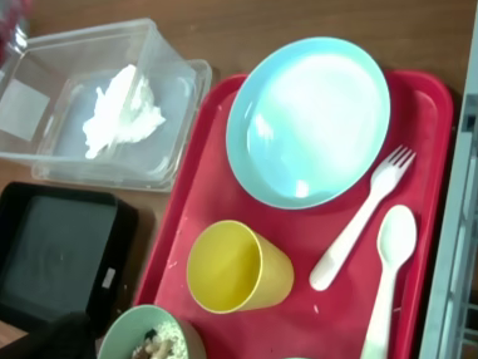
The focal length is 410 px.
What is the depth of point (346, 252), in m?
0.376
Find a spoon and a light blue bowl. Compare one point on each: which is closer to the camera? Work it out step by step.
Spoon: pixel (398, 227), depth ≈ 35.8 cm
Light blue bowl: pixel (311, 107), depth ≈ 44.3 cm
Comparison: 35.8 < 44.3
Closer to the camera: spoon
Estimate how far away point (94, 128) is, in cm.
57.3
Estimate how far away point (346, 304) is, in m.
0.364
